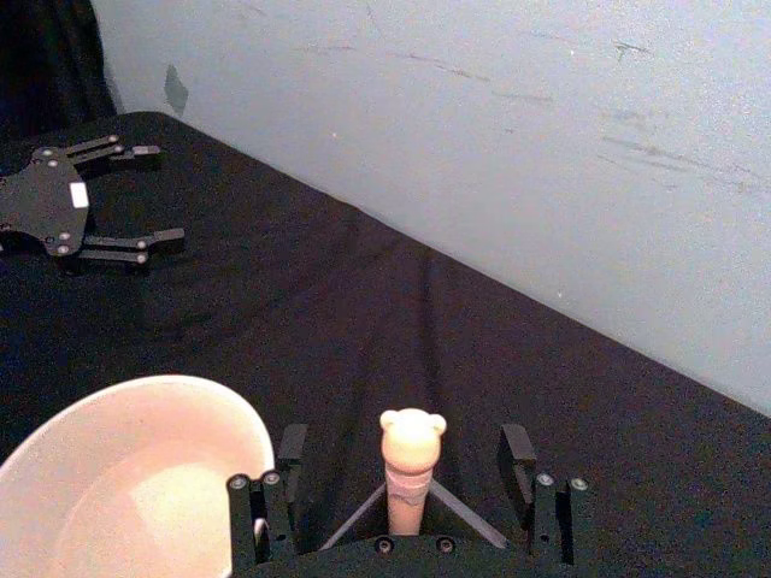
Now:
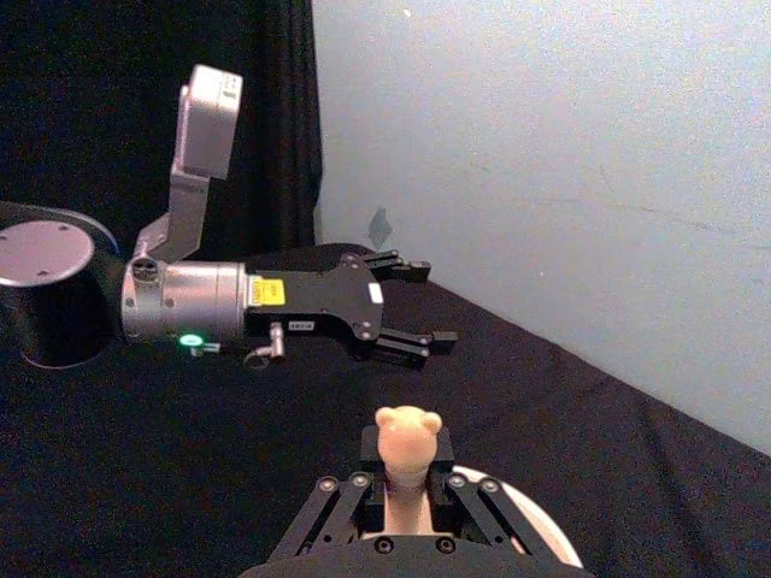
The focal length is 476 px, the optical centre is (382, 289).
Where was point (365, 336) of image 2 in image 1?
[61, 251]
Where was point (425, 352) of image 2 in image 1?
[143, 257]
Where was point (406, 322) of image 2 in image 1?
[201, 202]
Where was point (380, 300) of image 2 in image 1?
[84, 203]
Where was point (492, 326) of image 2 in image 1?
[294, 197]
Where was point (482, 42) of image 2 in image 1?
out of view
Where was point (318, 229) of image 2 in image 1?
[115, 93]
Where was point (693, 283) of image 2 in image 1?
[461, 137]
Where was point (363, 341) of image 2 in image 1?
[58, 257]
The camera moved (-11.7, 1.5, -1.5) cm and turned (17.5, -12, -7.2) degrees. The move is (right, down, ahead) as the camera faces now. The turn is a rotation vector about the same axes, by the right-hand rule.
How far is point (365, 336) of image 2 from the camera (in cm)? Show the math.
Same point in image 1: (61, 251)
Lens distortion: small
With the camera's turn undone = (61, 251) rotated by (-17.5, 12, 7.2) degrees = (185, 364)
Parallax in x = 185 − 365 = -180 px
Pixels from centre = 185 − 382 = -197 px
Depth = (focal length × move right − pixels from centre × move ahead) ÷ parallax = (476 × (-11.7) − (-197) × (-1.5)) ÷ (-180) = (-5569.2 − 295.5) ÷ (-180) = -5864.7 ÷ (-180) = 32.6 cm
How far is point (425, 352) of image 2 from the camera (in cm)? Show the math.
Same point in image 1: (143, 257)
Lens distortion: small
With the camera's turn undone = (143, 257) rotated by (-17.5, 12, 7.2) degrees = (251, 379)
Parallax in x = 251 − 425 = -174 px
Pixels from centre = 251 − 382 = -131 px
Depth = (focal length × move right − pixels from centre × move ahead) ÷ parallax = (476 × (-11.7) − (-131) × (-1.5)) ÷ (-174) = (-5569.2 − 196.5) ÷ (-174) = -5765.7 ÷ (-174) = 33.1 cm
